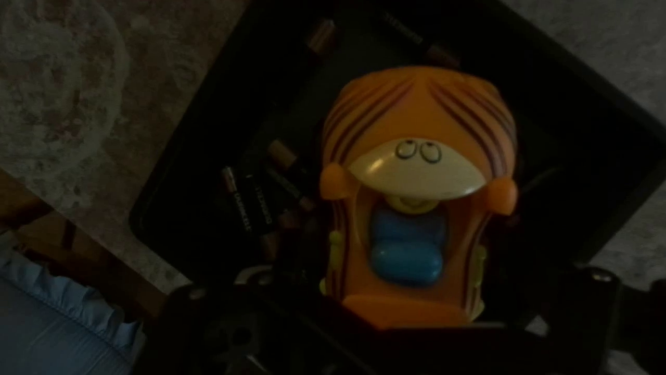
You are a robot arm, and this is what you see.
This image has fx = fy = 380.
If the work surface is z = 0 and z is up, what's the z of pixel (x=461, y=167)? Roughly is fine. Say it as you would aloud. Seven centimetres
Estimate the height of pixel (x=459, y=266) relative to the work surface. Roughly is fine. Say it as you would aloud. Six centimetres
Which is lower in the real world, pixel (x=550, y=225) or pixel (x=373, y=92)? Pixel (x=550, y=225)
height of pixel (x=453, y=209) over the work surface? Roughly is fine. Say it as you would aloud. Six centimetres
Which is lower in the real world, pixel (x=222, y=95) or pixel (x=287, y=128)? Pixel (x=287, y=128)
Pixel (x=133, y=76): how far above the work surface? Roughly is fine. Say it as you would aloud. Zero centimetres
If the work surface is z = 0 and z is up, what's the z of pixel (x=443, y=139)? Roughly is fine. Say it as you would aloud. Six centimetres
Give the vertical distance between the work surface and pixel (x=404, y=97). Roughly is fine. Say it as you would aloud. Six centimetres
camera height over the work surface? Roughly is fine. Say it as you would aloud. Twenty-one centimetres
